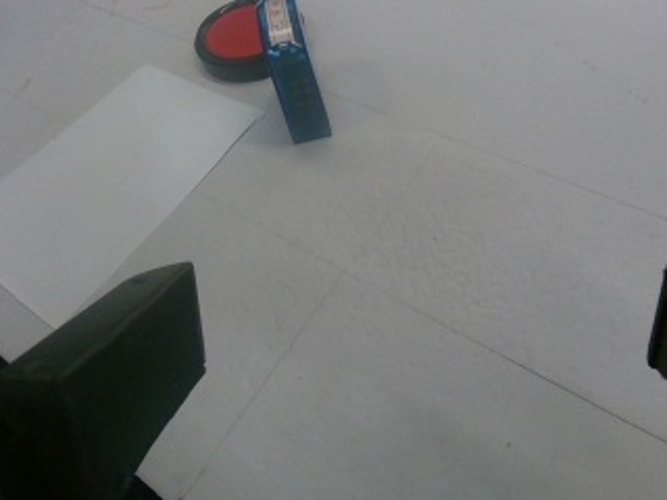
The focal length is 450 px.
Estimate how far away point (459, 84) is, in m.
0.255
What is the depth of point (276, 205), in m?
0.224
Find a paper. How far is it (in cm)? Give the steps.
Position in the image: (51, 232)
Endpoints: (0, 280), (189, 83)
Size in the image = √((189 - 0)² + (280 - 83)²) = 273 px
Real size ≈ 14.7 cm
Distance from the camera = focal length · real size / size in the image = 450 · 14.7 / 273 = 24.2 cm
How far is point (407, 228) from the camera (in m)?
0.210
